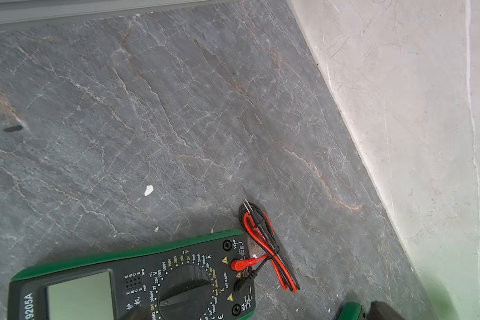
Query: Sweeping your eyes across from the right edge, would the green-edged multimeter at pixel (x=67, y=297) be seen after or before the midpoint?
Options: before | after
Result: after
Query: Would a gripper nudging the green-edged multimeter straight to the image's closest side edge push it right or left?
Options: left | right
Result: left
